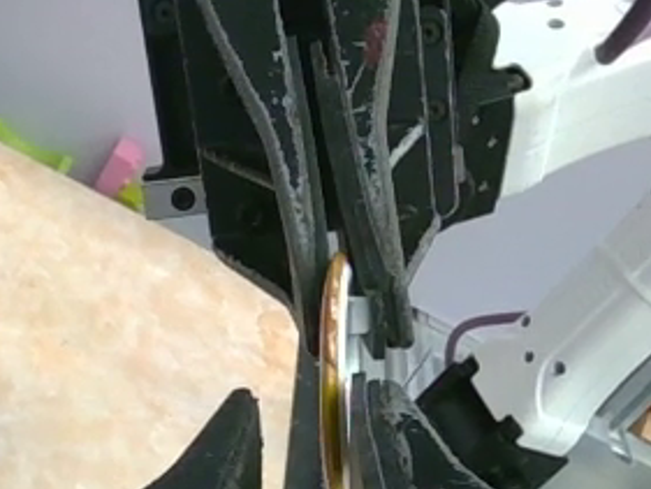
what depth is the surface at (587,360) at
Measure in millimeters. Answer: Around 543 mm.
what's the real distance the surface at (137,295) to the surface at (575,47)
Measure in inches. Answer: The distance is about 16.8 in.
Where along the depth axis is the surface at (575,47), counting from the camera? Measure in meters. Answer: It's about 0.384 m away.
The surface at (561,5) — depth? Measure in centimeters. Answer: It's 40.0 cm away.
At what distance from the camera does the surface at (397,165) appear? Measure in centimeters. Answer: Approximately 23.3 cm.
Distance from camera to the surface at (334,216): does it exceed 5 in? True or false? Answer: True.
